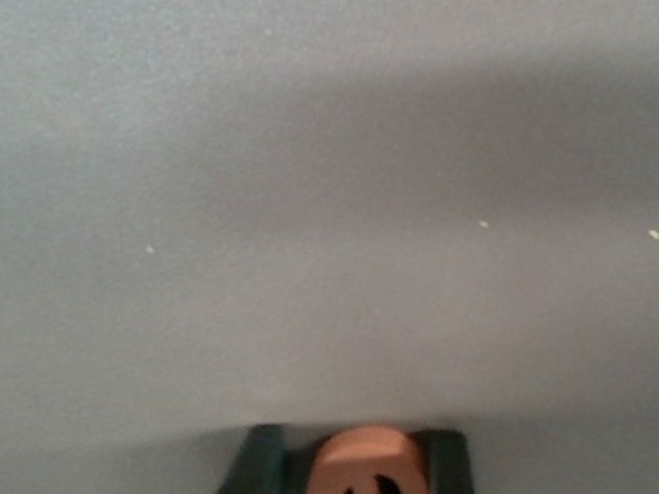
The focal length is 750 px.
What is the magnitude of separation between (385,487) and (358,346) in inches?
1.19

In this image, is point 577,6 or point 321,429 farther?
point 321,429

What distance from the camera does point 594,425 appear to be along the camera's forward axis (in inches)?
5.96

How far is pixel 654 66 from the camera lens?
0.13m

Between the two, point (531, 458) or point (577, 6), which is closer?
point (577, 6)

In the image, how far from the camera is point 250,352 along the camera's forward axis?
0.512 ft

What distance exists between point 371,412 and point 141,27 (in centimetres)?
8.9

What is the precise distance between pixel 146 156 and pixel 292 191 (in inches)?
1.15

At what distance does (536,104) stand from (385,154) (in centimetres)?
3.0

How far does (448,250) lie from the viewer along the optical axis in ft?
0.48

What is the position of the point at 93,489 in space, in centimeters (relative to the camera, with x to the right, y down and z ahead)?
(-5.0, 5.2, 16.8)

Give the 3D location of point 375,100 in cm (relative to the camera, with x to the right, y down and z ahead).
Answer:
(0.9, -2.8, 14.0)

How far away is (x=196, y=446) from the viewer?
16.3 centimetres

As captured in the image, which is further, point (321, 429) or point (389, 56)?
point (321, 429)

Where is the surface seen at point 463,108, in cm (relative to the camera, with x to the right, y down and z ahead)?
(2.6, -2.6, 13.8)

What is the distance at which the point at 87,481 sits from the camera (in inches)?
6.61

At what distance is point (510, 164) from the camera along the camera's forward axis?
14.0cm

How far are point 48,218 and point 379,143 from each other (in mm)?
68

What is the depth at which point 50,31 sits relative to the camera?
0.14 m

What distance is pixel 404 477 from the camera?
0.499ft

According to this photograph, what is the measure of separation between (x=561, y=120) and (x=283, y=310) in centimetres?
6.7
